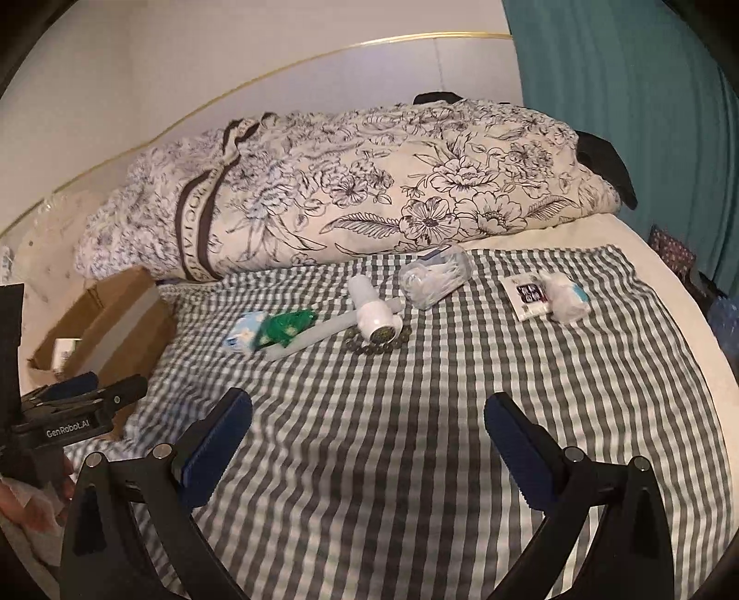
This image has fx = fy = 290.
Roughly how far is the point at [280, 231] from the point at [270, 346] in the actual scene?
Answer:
The Euclidean distance from the point at [280, 231] to the point at [270, 346] measures 23.0 cm.
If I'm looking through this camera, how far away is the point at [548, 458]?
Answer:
The point at [548, 458] is at a depth of 6.3 cm.
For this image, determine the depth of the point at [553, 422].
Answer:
In this image, the depth of the point at [553, 422] is roughly 20.3 cm.
